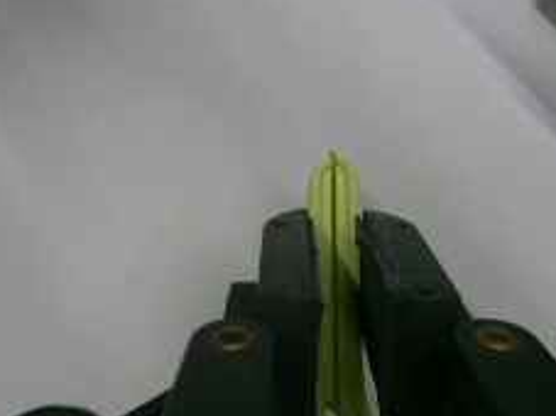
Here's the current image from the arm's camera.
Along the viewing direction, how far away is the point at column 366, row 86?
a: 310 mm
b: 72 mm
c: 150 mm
c: 150 mm

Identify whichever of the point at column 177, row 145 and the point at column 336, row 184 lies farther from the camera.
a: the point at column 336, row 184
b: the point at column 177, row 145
b: the point at column 177, row 145

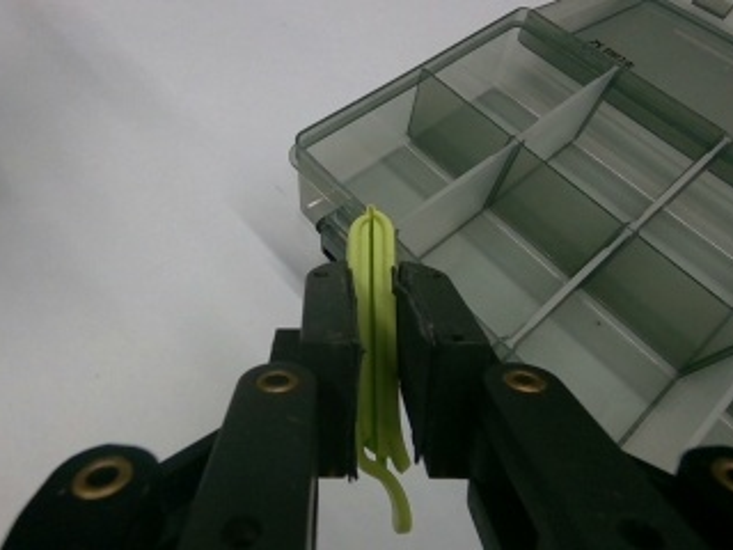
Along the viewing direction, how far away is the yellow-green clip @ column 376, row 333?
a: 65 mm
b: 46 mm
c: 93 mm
c: 93 mm

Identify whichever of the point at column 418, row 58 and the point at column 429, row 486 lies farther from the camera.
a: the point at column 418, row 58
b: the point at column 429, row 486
a: the point at column 418, row 58

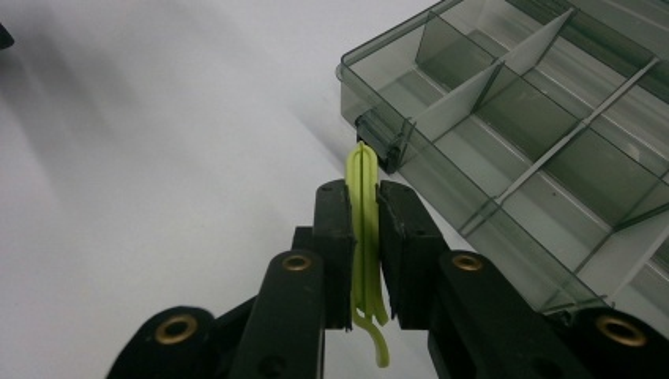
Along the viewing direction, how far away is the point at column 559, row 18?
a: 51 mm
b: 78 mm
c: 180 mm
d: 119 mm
c: 180 mm

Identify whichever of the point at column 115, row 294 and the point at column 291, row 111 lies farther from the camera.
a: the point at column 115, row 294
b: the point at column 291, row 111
b: the point at column 291, row 111

